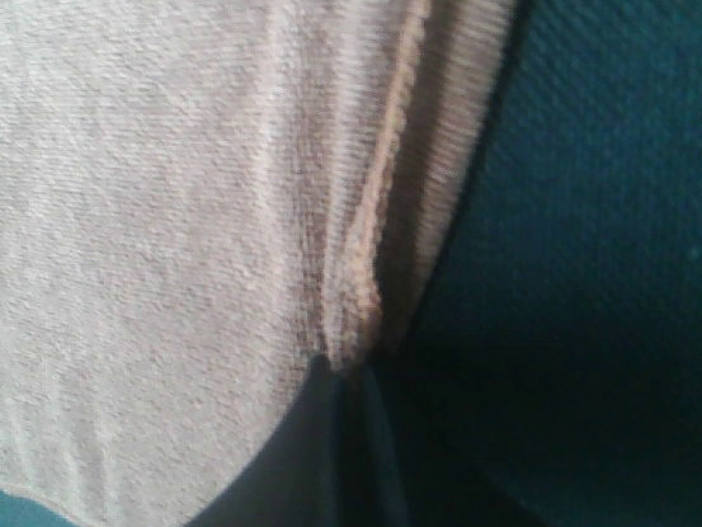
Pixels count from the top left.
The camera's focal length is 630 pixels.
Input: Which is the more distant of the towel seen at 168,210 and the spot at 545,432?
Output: towel seen at 168,210
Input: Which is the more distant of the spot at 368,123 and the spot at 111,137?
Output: spot at 111,137
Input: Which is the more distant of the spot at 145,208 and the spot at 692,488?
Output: spot at 145,208
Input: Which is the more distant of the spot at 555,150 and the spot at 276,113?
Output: spot at 276,113
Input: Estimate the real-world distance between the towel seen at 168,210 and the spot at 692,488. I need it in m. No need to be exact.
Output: 0.11
